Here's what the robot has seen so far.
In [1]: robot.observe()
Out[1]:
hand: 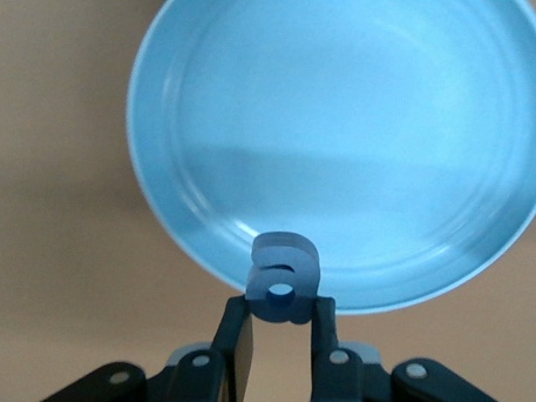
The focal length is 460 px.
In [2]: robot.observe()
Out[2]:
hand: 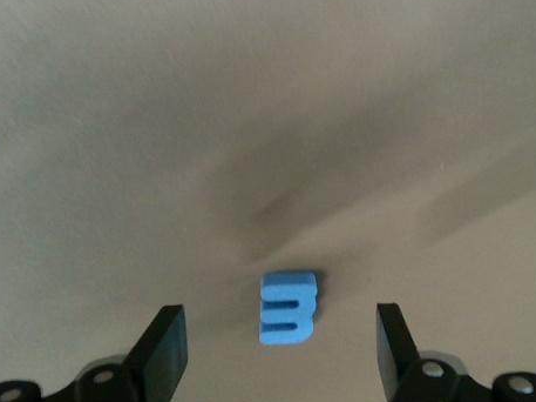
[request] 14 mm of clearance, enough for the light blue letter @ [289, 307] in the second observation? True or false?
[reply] False.
